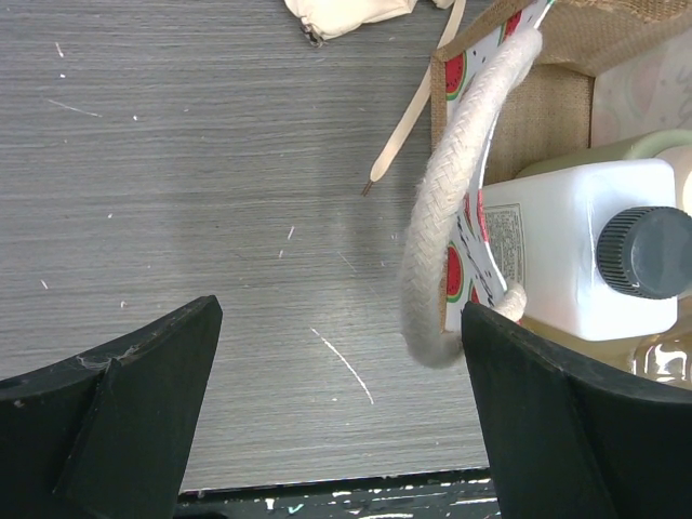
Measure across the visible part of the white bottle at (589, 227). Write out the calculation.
Real size ≈ 7.2 cm
Endpoints: (581, 166), (606, 339)
Size in the image = √((606 - 581)² + (339 - 166)²) = 175 px
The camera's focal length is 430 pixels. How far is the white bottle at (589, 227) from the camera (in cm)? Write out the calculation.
Depth = focal length · real size / size in the image = 430 · 7.2 / 175 = 17.7 cm
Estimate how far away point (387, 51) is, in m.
0.314
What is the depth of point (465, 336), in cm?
14.6
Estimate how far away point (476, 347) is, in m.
0.134
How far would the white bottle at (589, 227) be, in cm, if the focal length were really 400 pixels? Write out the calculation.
Depth = focal length · real size / size in the image = 400 · 7.2 / 175 = 16.5 cm
